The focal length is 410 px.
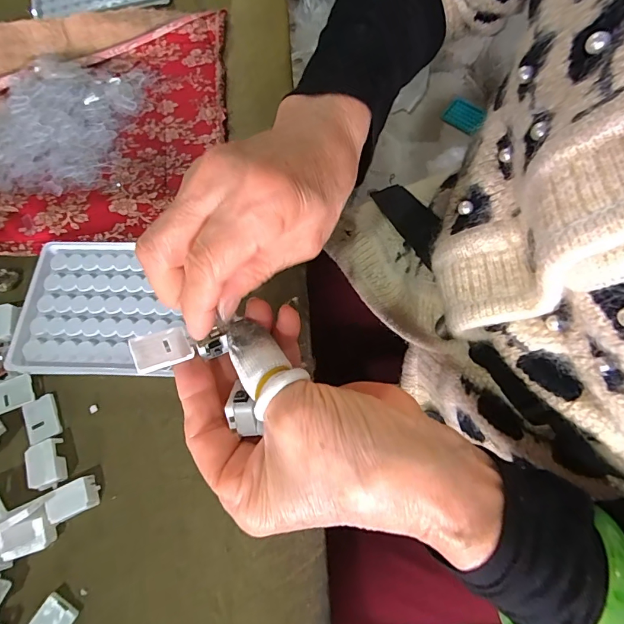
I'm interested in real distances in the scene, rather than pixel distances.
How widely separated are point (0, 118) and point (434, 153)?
116.5 cm

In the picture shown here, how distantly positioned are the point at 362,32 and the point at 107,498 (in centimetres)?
32.2

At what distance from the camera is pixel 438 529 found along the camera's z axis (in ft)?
0.557

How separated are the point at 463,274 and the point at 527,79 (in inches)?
3.78

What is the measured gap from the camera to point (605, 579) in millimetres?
186

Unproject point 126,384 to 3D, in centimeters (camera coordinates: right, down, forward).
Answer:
(-12.2, 4.6, 26.7)

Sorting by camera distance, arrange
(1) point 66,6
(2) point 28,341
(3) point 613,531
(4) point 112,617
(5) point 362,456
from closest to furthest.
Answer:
(5) point 362,456, (3) point 613,531, (4) point 112,617, (2) point 28,341, (1) point 66,6

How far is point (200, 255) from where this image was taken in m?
0.166

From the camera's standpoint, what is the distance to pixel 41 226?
0.291 metres

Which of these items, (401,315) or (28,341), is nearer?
(28,341)

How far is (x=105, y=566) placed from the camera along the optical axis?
243mm

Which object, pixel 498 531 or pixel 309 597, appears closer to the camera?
pixel 498 531

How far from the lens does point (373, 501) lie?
165mm

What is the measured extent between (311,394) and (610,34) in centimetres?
17.7

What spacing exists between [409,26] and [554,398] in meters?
0.240

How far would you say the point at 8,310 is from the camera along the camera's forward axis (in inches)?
10.81

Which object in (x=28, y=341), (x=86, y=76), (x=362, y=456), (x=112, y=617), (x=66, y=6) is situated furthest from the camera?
(x=66, y=6)

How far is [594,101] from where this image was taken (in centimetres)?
14.8

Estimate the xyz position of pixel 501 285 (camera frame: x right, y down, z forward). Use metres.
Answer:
(0.094, -0.014, 0.208)

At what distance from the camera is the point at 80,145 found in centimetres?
31.0

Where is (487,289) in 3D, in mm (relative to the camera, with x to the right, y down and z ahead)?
(88, -13, 210)

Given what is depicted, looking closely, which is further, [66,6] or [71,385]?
[66,6]

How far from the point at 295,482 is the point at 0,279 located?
0.876 feet
